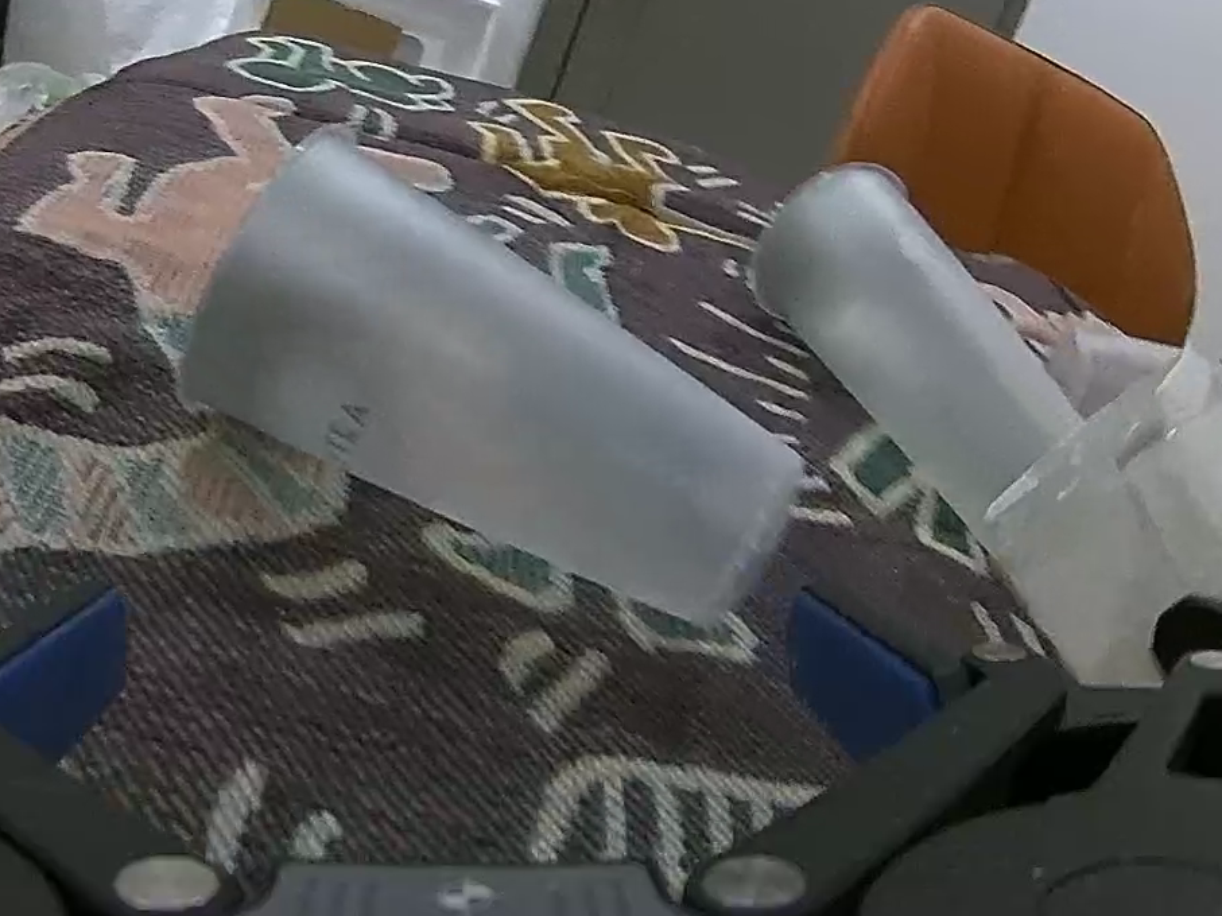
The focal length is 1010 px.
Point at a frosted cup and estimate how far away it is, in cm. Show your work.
Pixel: (364, 323)
Edge pixels: (223, 252), (791, 503)
Size in pixels = sqrt((791 - 223)^2 + (503 - 252)^2) = 621 px
Real size ≈ 14.9 cm
Depth = focal length * real size / size in pixels = 1010 * 14.9 / 621 = 24.2 cm
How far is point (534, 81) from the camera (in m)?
1.762
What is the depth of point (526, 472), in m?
0.245
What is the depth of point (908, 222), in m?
0.376
